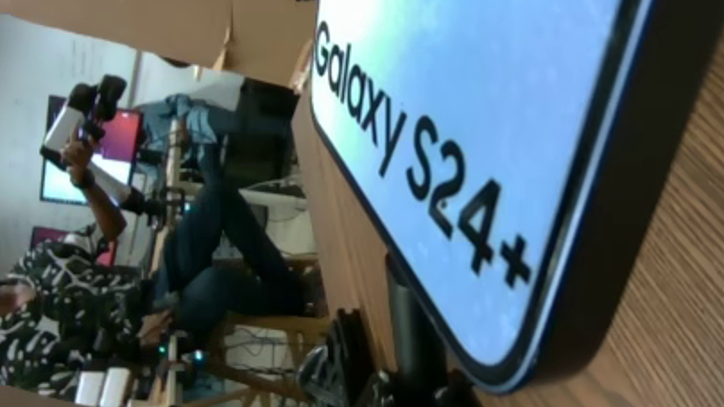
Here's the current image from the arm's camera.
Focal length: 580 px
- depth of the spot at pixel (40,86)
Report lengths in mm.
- about 3220 millimeters
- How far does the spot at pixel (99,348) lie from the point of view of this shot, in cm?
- about 195.7 centimeters
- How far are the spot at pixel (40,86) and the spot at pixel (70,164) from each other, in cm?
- about 145.6 centimeters
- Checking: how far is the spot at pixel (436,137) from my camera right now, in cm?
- about 5.6 centimeters
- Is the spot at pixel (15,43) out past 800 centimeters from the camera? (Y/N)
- N
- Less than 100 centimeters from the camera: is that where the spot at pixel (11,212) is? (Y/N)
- N
